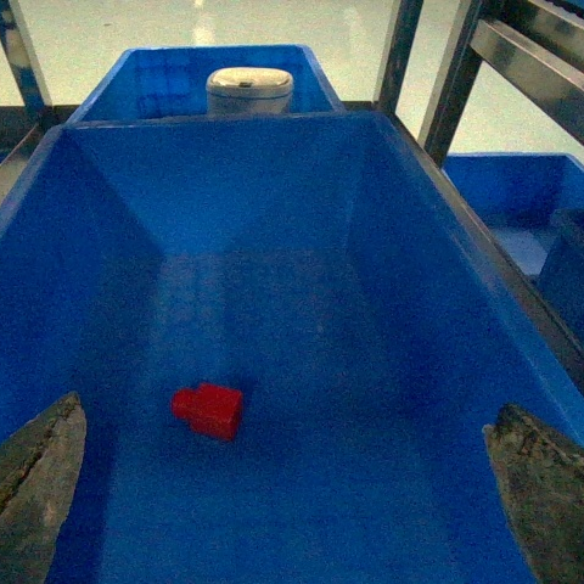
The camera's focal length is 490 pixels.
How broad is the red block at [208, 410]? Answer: 5.9 centimetres
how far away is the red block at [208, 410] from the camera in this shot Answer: 40.2 centimetres
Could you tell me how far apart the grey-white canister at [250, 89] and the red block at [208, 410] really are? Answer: 52.6 centimetres
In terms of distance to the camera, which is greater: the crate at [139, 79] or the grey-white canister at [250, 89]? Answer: the crate
